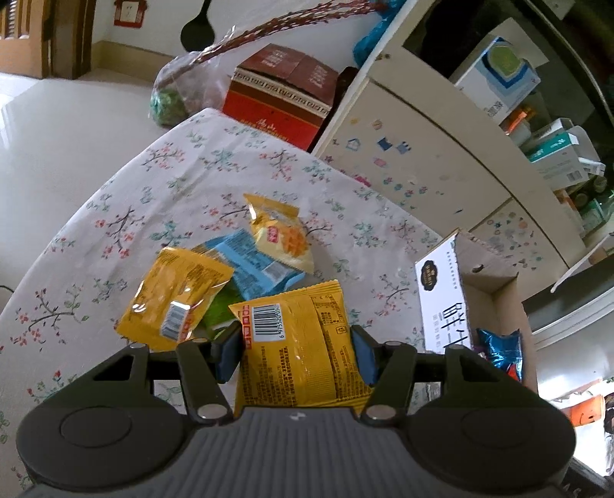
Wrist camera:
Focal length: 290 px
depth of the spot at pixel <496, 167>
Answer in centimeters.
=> 29.9 cm
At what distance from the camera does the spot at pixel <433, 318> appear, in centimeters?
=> 29.2 cm
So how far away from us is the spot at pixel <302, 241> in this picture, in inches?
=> 10.6 in
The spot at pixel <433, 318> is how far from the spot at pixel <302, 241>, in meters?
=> 0.171 m
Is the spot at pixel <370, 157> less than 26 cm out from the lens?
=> nope
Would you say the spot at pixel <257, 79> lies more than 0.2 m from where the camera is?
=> yep
